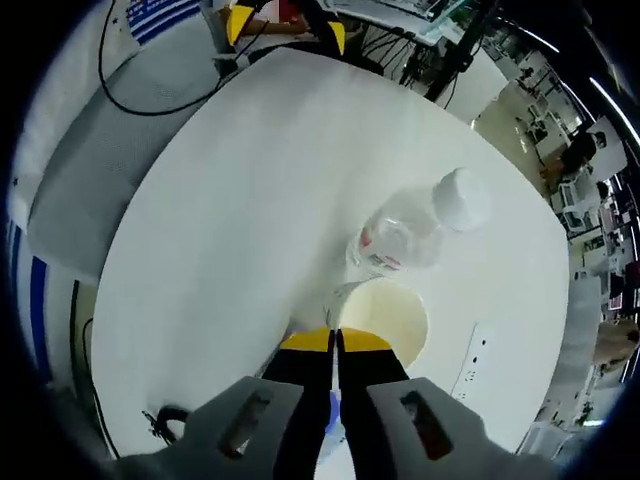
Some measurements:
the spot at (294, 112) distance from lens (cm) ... 30.2
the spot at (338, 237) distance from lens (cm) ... 25.5
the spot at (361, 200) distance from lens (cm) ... 27.6
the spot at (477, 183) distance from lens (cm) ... 9.3
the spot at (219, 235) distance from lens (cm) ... 22.7
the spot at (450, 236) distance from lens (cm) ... 29.0
